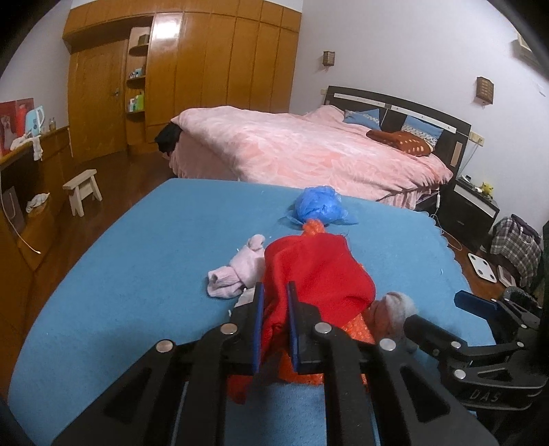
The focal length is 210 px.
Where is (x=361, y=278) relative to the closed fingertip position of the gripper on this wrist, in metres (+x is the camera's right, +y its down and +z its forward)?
(0.068, 0.000, 0.020)

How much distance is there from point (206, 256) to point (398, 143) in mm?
1563

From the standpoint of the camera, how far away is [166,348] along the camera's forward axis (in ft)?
0.197

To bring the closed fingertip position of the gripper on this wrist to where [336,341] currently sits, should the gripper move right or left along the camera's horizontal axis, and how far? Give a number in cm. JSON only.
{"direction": "right", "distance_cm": 2.3}

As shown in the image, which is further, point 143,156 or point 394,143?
point 143,156

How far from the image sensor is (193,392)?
4.3 cm

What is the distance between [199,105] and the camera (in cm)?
237.7

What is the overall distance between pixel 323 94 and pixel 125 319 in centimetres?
327.5

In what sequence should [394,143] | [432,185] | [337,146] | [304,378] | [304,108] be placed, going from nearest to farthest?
[304,378], [337,146], [432,185], [394,143], [304,108]

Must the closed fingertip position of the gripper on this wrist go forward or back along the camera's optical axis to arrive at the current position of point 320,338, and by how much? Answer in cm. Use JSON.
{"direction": "back", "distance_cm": 6.0}

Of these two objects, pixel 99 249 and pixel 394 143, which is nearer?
pixel 99 249

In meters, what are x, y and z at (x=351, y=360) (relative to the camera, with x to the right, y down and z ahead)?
(0.025, 0.042, 0.057)

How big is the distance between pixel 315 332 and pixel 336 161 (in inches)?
24.85

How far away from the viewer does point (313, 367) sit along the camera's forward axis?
2.48 inches

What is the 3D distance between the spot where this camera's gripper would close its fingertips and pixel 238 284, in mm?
60

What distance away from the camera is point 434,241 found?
321mm

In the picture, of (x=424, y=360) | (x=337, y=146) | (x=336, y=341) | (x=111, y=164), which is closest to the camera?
(x=336, y=341)

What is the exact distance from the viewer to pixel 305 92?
275.4 centimetres

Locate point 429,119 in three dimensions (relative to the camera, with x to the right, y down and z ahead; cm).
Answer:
(156.2, -115.2, 144.5)

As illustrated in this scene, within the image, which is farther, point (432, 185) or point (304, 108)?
point (304, 108)

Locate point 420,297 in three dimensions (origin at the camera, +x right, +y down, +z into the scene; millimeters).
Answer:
(180, 78, 206)

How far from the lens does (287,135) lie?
62.7 cm

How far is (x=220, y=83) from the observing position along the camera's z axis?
232.3 centimetres

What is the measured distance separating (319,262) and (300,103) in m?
3.504

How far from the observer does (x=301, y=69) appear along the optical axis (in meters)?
2.622

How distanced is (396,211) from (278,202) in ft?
0.863

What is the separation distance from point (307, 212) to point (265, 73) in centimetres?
334.5
